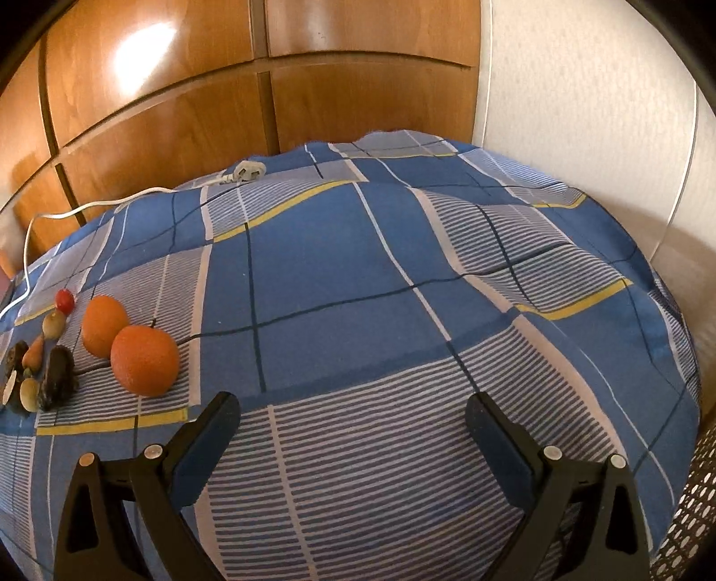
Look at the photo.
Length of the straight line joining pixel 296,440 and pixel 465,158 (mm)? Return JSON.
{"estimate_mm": 397}
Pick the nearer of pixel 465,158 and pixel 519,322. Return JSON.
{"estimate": "pixel 519,322"}
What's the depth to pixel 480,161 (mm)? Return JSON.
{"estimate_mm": 319}
